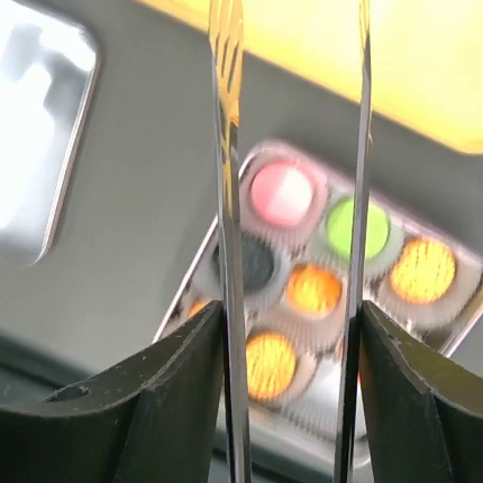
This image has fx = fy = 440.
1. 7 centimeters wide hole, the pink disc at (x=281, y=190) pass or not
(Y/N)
Y
